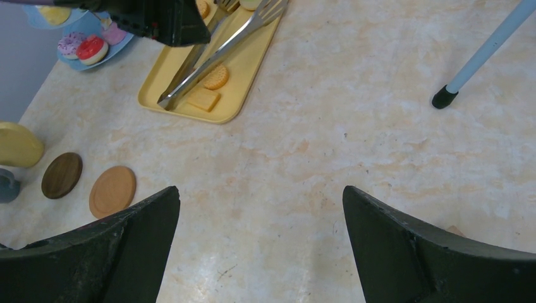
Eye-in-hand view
gap between jaw tips and the smooth yellow tray located at (243, 63) in mm? Number only.
359
What's the remaining forward stroke to the light brown round coaster located at (114, 186) in mm? Number only.
167
lateral delta fingertips to the light brown round coaster located at (114, 186)
I need it in mm. Number only. Count right as positive.
-248
